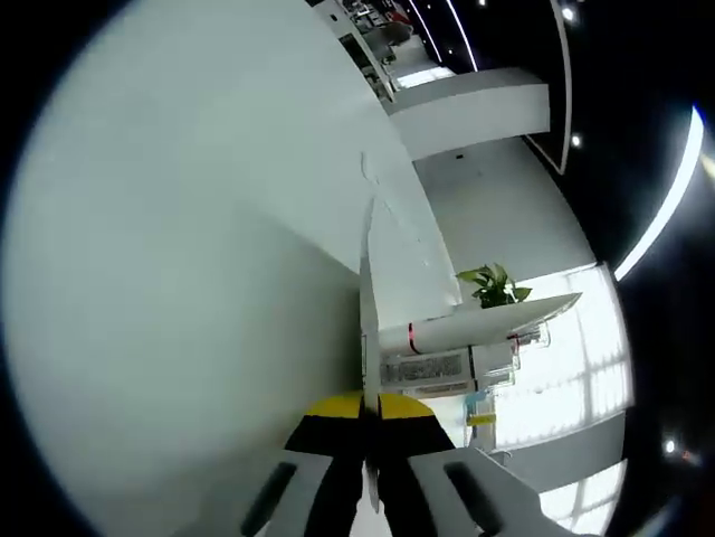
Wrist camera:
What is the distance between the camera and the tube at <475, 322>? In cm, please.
17.2
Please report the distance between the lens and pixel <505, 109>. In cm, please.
168.4
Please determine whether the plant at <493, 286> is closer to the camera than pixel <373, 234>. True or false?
False
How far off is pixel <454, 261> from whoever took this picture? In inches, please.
100.3
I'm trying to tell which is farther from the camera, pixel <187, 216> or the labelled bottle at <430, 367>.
labelled bottle at <430, 367>
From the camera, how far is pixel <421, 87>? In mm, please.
1930
